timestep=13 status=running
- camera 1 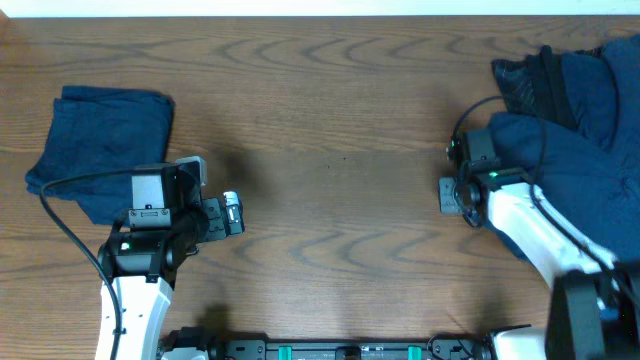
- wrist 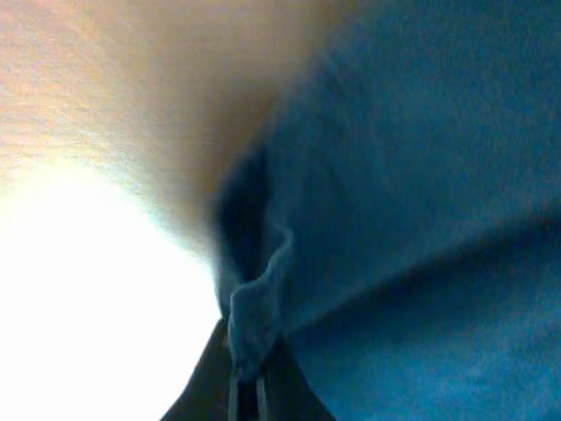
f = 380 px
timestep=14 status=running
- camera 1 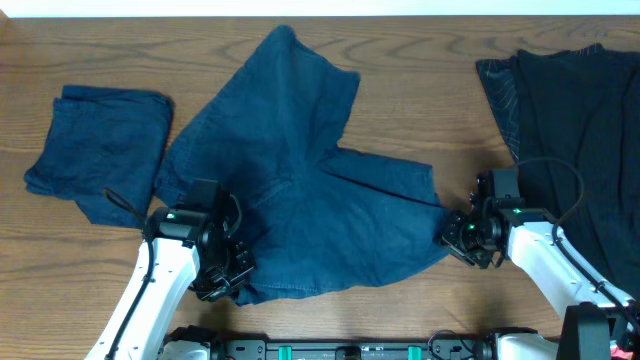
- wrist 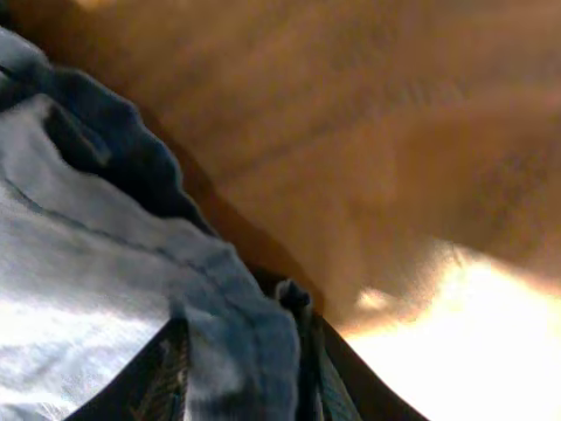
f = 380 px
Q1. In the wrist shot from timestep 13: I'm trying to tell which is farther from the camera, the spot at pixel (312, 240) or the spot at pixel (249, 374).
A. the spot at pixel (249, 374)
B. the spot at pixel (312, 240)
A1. B

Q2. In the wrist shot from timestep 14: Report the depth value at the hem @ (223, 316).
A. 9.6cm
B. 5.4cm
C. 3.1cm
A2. A

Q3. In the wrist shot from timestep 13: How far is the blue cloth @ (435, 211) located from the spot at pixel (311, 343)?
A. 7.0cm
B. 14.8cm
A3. A

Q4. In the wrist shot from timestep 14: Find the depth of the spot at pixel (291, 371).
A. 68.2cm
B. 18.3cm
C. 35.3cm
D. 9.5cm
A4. D

